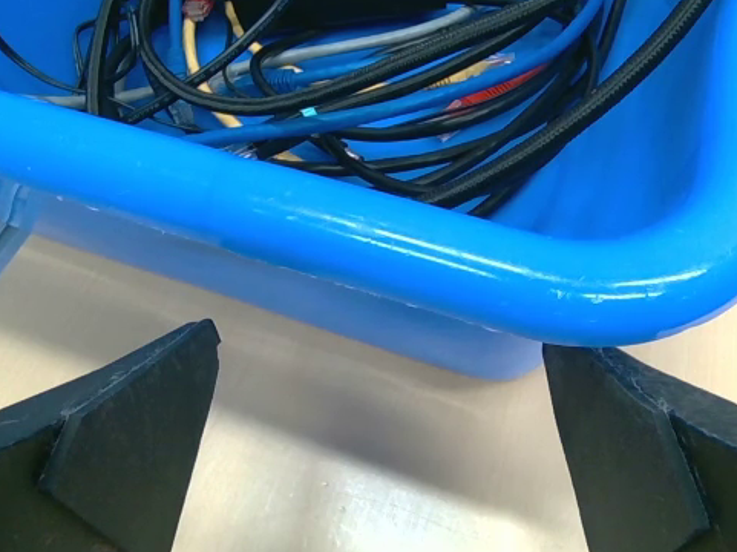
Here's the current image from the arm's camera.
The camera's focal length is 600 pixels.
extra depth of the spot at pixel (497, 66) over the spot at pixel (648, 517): 5.9 inches
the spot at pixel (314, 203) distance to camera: 4.1 inches
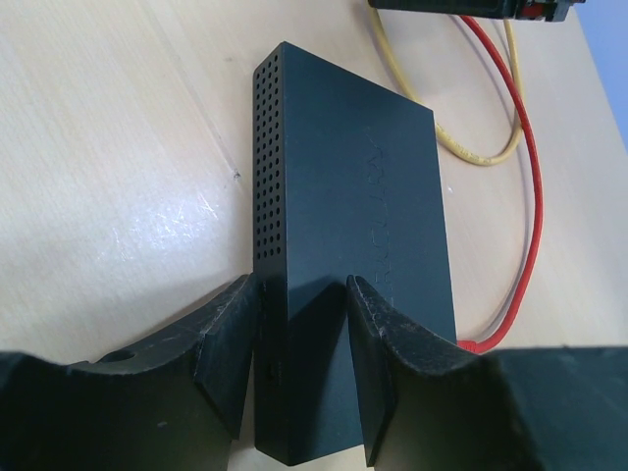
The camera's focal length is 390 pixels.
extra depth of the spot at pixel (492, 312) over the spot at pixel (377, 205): 3.5 inches
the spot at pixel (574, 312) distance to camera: 13.5 inches
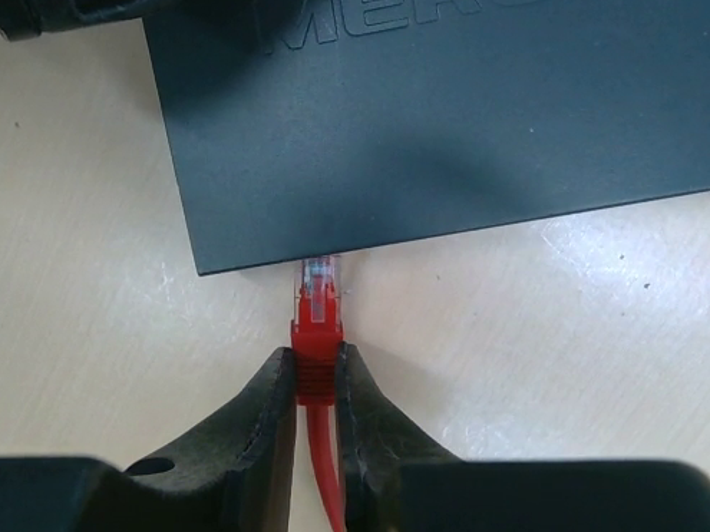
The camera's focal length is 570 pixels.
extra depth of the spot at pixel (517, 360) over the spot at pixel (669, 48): 1.5 inches
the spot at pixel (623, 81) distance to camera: 4.4 inches
